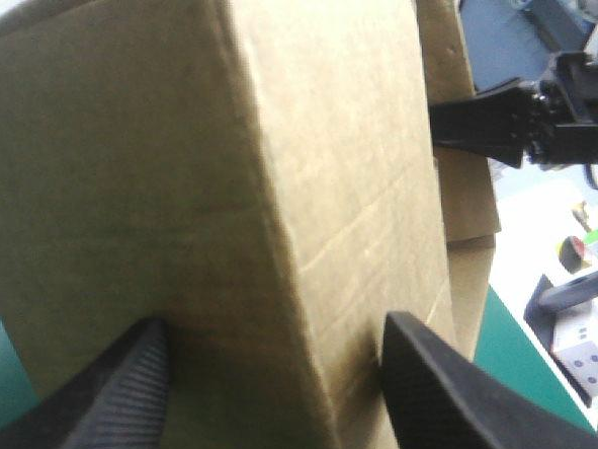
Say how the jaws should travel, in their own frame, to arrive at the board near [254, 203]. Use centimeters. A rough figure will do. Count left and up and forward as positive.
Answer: [0, 4, -1]
